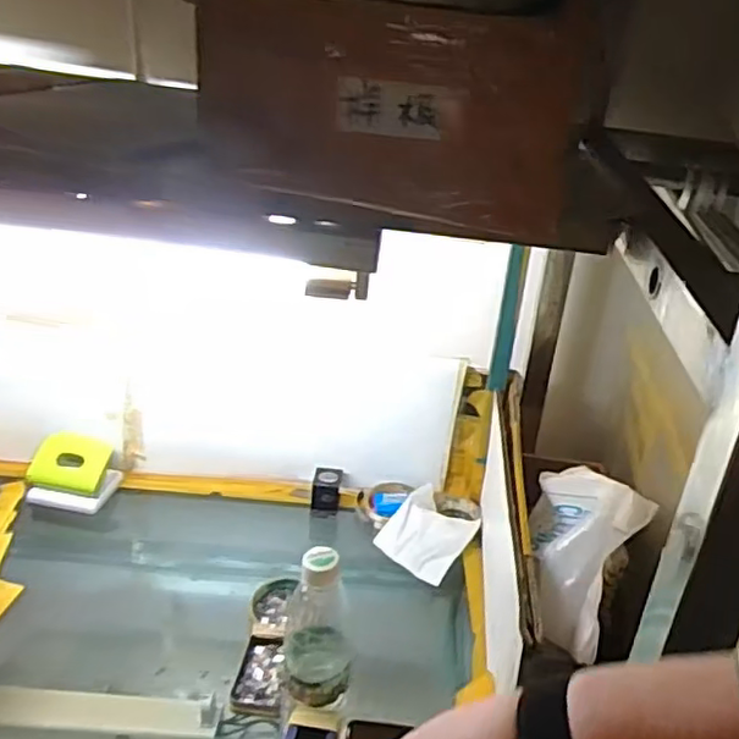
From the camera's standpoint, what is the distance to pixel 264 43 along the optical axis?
497 mm

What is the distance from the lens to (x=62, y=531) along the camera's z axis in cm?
119.2

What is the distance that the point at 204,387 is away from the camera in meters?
1.239

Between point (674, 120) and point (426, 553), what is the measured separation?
2.145ft

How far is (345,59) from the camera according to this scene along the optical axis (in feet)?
1.599

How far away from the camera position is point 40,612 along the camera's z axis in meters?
1.335

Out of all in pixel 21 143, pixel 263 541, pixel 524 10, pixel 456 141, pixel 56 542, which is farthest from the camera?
pixel 263 541

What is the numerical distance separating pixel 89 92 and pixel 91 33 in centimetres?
43.6

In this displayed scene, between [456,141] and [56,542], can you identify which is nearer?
[456,141]

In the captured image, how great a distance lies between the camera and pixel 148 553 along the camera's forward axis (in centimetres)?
129.0

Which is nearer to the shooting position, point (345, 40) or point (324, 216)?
point (345, 40)

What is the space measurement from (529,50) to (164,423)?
2.939 feet

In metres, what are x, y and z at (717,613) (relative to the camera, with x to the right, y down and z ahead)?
(0.180, 0.125, 0.368)

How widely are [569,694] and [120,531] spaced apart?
3.451 feet

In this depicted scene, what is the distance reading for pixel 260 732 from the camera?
3.356 ft

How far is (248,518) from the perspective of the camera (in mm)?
1318

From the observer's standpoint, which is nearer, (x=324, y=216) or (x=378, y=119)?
(x=378, y=119)

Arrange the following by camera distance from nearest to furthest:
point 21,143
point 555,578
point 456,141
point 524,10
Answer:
point 524,10
point 456,141
point 555,578
point 21,143

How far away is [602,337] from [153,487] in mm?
740

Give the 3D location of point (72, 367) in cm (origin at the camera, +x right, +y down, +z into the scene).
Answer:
(-62.6, -1.2, 165.4)

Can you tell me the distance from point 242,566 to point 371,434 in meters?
0.325

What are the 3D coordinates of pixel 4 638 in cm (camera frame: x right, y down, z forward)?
(-59.2, 43.7, 131.5)

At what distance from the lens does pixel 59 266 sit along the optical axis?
4.940 ft
